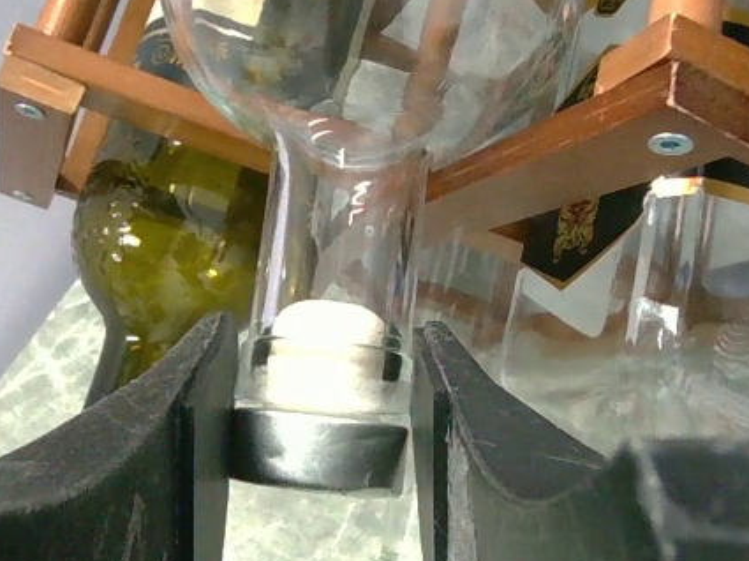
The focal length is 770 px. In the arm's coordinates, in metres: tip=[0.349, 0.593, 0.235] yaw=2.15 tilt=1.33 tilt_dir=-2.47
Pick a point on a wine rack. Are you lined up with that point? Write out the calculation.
Wine rack: at (686, 83)
Going straight down, the gripper lands at: (331, 339)
Offset right in the image ~ 0.070 m
Offset up in the image ~ 0.029 m
Image right, in the arm's axes = (cos(yaw), sin(yaw)) = (cos(2.15), sin(2.15)) = (-0.547, 0.837)
Image up, in the arm's axes = (-sin(yaw), cos(yaw)) = (-0.837, -0.547)
Move = offset right * image right + offset up * image up = 0.070 * (-0.547, 0.837) + 0.029 * (-0.837, -0.547) = (-0.063, 0.043) m
Target = tip + move = (0.349, 0.593) + (-0.063, 0.043) = (0.286, 0.636) m
Distance to move = sqrt((-0.063)**2 + 0.043**2) = 0.076 m
Lined up (within 0.02 m)? 0.076 >= 0.02, so no
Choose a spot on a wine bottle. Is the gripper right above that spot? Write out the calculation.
Wine bottle: at (168, 219)
Going straight down, the gripper lands at: (331, 339)
Offset right in the image ~ -0.077 m
Offset up in the image ~ 0.063 m
Image right, in the arm's axes = (cos(yaw), sin(yaw)) = (cos(2.15), sin(2.15)) = (-0.547, 0.837)
Image up, in the arm's axes = (-sin(yaw), cos(yaw)) = (-0.837, -0.547)
Move = offset right * image right + offset up * image up = -0.077 * (-0.547, 0.837) + 0.063 * (-0.837, -0.547) = (-0.011, -0.099) m
Target = tip + move = (0.349, 0.593) + (-0.011, -0.099) = (0.338, 0.494) m
Distance to move = sqrt((-0.011)**2 + (-0.099)**2) = 0.100 m
Lined up (within 0.02 m)? 0.100 >= 0.02, so no
